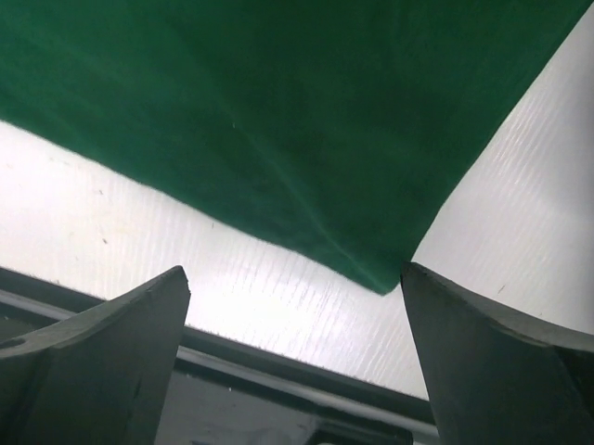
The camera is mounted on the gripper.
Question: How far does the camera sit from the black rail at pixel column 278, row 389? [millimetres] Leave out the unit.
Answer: 235

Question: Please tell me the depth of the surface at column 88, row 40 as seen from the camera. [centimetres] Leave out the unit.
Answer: 15.7

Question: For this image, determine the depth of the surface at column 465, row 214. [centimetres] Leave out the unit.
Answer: 17.7

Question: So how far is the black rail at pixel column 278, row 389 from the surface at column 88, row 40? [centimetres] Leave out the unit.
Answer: 21.4

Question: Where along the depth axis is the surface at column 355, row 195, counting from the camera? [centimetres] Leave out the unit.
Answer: 17.7

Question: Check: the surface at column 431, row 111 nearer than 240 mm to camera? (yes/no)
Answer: yes

